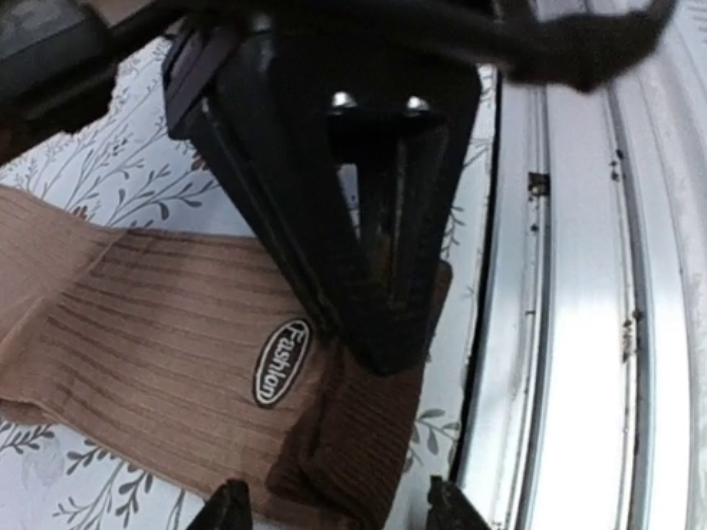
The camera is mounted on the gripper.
Question: Putting the oval label seen at (280, 358) into the spot the brown knit seen at (131, 336) currently occupies means moving it which way in the image, left or right?
Answer: Left.

Question: Which way, right or left in the camera view, would the brown knit seen at (131, 336) need to slide to close the horizontal gap with the oval label seen at (280, 358)?
Answer: Right.

